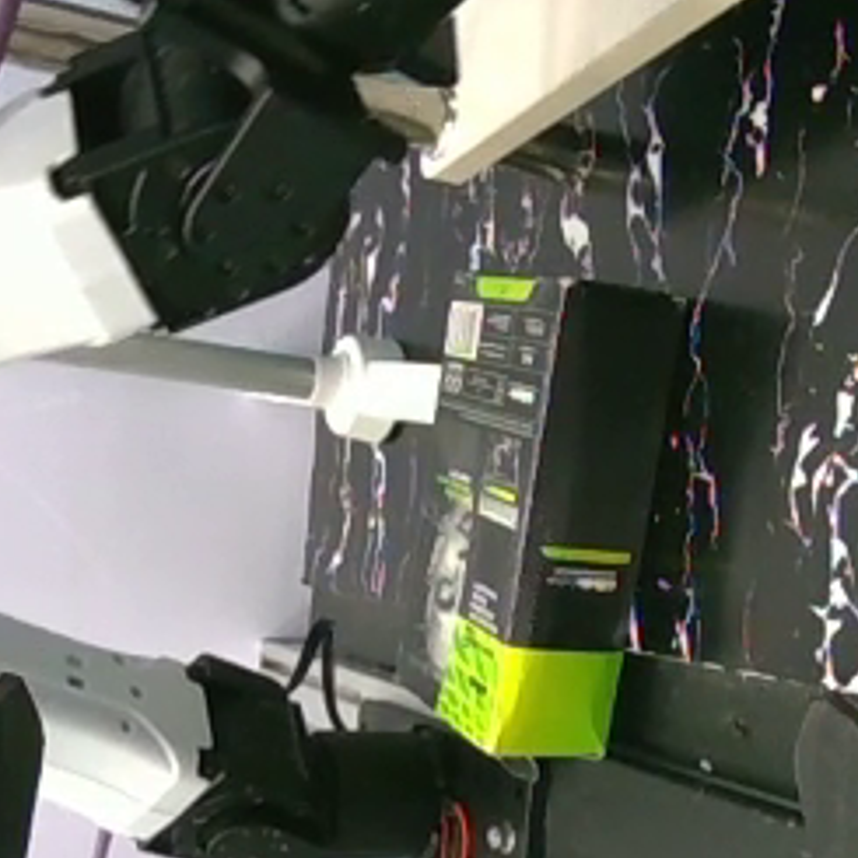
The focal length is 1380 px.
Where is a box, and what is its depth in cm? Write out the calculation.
Location: (541, 446)
Edge pixels: (485, 749), (572, 281)
Size in the image = sqrt((572 - 485)**2 + (749 - 281)**2) = 476 px
Actual size ~ 17.9 cm
Distance = focal length * actual size / size in the image = 1380 * 17.9 / 476 = 51.9 cm
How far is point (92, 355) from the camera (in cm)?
70.2
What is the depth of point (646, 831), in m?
0.51
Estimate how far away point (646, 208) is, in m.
0.55
